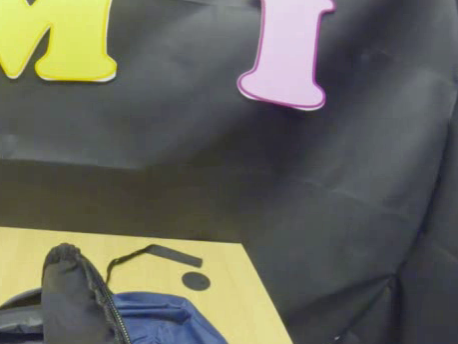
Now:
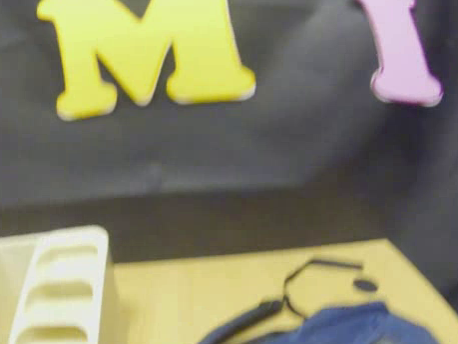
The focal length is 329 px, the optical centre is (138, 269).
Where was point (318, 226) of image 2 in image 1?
[159, 215]
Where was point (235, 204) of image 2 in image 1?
[76, 181]
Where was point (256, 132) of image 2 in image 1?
[106, 116]
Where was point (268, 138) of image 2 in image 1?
[116, 123]
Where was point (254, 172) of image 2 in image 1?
[97, 153]
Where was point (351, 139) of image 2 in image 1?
[206, 134]
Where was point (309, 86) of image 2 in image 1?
[171, 78]
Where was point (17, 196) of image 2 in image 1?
out of view
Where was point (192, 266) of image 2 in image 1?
[26, 233]
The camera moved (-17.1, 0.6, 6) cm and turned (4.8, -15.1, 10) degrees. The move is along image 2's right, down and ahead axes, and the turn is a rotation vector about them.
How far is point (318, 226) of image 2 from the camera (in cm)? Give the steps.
In image 1: (159, 215)
Lens distortion: too large to triangulate
Depth ≈ 61.5 cm
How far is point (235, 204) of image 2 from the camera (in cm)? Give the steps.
In image 1: (76, 181)
Lens distortion: too large to triangulate
Depth ≈ 60.6 cm
